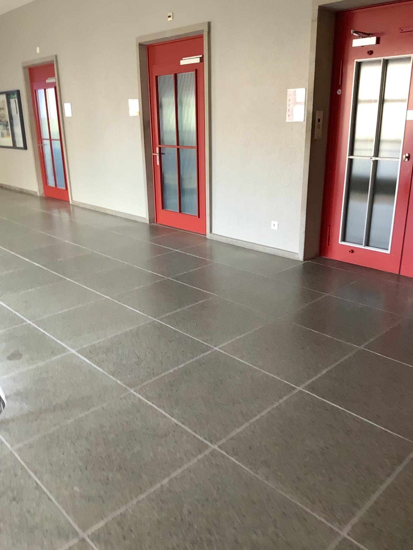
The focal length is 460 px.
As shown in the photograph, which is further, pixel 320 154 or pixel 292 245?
pixel 292 245

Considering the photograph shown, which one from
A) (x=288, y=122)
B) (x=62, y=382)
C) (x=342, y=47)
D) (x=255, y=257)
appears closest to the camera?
(x=62, y=382)

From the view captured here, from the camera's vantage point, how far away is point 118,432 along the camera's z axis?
89.7 inches

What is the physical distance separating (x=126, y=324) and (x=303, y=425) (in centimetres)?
163

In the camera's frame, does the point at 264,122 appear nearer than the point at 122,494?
No

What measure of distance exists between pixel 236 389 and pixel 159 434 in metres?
0.56

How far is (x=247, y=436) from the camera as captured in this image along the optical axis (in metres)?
2.24

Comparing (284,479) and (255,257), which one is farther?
(255,257)

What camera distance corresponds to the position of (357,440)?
7.22ft

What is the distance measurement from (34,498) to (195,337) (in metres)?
1.57

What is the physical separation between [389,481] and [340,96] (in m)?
3.58

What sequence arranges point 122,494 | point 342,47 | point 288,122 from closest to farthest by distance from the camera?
point 122,494 < point 342,47 < point 288,122

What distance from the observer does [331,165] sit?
4598 millimetres

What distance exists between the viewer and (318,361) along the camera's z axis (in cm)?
292

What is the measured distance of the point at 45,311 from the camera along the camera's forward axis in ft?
12.2

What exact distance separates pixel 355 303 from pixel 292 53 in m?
2.48

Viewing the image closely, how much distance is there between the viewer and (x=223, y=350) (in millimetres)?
3068

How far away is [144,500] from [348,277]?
3.13 metres

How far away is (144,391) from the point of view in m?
2.61

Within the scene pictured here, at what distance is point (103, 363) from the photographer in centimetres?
292

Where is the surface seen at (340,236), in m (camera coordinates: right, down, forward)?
(1.39, -0.39, 4.83)

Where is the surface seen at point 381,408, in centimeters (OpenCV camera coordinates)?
(92, 72, 244)

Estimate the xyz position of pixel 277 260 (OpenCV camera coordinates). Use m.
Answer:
(0.75, -0.14, 4.89)
